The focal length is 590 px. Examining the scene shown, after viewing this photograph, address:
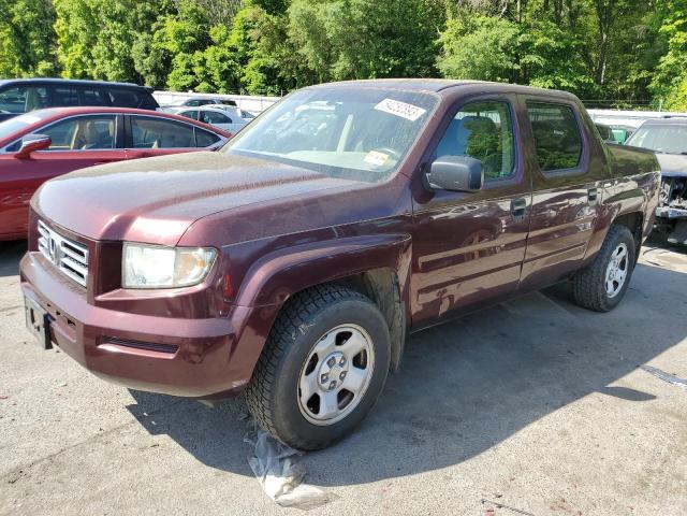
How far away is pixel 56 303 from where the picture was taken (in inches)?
105

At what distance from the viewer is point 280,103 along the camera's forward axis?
4215 mm

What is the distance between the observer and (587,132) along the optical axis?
15.2 ft

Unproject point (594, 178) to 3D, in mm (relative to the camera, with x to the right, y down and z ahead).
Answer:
(1915, -603, 4512)

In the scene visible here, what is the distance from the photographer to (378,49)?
32.4 metres

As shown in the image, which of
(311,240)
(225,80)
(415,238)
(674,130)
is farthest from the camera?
(225,80)

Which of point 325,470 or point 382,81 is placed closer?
point 325,470

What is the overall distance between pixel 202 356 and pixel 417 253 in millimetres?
1330

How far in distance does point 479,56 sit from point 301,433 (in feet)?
87.6

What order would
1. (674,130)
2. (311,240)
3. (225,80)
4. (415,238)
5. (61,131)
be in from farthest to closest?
(225,80), (674,130), (61,131), (415,238), (311,240)

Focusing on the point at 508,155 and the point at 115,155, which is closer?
the point at 508,155

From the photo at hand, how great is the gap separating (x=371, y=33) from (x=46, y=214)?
32216mm

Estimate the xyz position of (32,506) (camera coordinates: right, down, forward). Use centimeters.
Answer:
(-131, 105, 250)

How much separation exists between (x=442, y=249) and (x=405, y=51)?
3126 centimetres

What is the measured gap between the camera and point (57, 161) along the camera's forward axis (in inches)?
234

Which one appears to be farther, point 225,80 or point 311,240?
point 225,80

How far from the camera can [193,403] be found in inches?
134

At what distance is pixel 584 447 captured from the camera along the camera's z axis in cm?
318

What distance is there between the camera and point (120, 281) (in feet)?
8.28

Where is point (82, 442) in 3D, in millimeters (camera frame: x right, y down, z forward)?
(-1316, 927, 2973)

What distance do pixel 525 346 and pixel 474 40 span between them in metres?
24.8

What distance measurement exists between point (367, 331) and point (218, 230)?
95cm

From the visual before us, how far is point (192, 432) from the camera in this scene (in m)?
3.12
